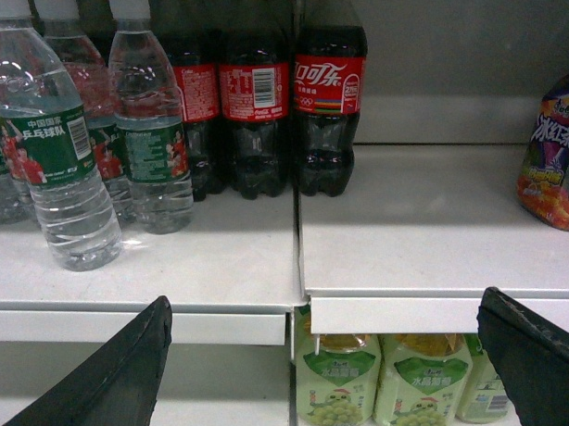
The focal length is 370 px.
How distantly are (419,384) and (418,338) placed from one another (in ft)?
0.19

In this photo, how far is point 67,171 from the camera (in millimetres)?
298

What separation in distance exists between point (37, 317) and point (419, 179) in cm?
45.9

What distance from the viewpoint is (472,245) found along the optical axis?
364 millimetres

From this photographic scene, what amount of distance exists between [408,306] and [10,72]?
0.35m

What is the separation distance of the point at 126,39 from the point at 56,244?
0.19 meters

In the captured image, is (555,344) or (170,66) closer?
(555,344)

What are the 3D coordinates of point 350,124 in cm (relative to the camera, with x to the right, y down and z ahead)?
(7.5, -10.0, 42.1)

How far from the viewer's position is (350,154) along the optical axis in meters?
0.45

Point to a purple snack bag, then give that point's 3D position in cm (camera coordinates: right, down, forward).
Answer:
(550, 156), at (27.7, -5.8, 38.0)

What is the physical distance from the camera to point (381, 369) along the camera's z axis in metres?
0.43

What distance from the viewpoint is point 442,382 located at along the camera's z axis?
0.38m

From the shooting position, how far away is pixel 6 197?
0.41 metres

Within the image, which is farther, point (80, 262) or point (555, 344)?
point (80, 262)

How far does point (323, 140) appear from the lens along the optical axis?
427 millimetres

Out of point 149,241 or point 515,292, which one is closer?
point 515,292

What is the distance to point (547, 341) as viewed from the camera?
2.99 inches

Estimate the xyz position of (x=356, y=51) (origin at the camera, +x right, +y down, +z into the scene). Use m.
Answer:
(0.075, -0.168, 0.385)
